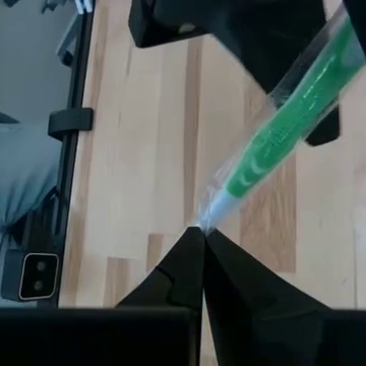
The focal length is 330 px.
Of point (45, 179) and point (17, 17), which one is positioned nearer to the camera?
point (45, 179)

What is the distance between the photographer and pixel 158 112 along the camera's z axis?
1.126 feet

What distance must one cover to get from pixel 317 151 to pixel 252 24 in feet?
0.64

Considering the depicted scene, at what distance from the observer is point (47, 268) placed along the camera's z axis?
322mm

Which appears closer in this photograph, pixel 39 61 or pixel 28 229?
pixel 28 229

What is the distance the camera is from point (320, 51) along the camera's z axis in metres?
0.10

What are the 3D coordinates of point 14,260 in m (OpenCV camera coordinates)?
(-0.157, 0.073, 0.300)

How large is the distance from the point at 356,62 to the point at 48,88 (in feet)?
5.23

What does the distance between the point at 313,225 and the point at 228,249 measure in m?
0.21

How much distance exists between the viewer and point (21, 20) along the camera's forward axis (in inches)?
65.07

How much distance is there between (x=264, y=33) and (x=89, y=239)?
0.28 m

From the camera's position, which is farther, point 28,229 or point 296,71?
point 28,229

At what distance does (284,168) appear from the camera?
289 millimetres

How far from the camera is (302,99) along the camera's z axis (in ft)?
0.32

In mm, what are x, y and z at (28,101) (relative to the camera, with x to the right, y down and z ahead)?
(-727, -383, 1516)

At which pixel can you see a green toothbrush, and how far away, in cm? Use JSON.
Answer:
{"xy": [293, 113], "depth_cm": 9.9}

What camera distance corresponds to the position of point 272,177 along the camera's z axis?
291 millimetres

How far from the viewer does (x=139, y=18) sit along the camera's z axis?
148mm
